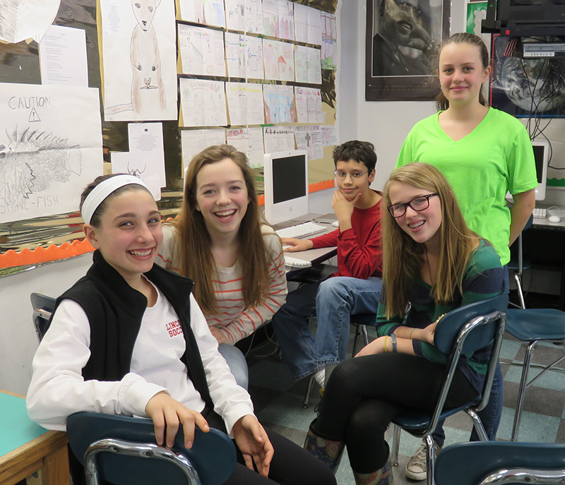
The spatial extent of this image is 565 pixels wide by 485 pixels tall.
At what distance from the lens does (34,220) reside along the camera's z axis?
1927 mm

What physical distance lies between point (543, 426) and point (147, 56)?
7.59 ft

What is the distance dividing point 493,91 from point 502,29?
541 millimetres

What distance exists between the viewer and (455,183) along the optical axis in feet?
6.56

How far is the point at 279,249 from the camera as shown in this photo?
1854 millimetres

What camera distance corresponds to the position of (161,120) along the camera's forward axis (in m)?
2.45

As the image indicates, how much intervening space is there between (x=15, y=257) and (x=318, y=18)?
2661 mm

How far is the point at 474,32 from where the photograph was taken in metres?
3.80

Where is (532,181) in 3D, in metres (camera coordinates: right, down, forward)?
(0.94, -0.23, 2.02)

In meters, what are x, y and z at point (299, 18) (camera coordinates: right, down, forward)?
(0.11, -1.43, 3.45)

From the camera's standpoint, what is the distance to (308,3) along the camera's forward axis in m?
3.53

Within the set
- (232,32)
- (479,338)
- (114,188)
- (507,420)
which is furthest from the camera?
(232,32)

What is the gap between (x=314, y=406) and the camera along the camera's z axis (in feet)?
8.17

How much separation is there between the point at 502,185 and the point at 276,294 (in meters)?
0.93

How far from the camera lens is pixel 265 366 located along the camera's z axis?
299cm

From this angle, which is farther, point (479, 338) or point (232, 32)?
point (232, 32)

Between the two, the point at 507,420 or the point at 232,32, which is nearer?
the point at 507,420

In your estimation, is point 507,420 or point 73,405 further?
point 507,420

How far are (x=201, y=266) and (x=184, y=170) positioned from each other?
1026 millimetres

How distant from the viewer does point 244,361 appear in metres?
1.75

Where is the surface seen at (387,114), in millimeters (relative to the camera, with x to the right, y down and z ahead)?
(804, -979, 4145)

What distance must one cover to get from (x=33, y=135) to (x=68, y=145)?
14 cm

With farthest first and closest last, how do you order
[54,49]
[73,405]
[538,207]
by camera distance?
[538,207], [54,49], [73,405]
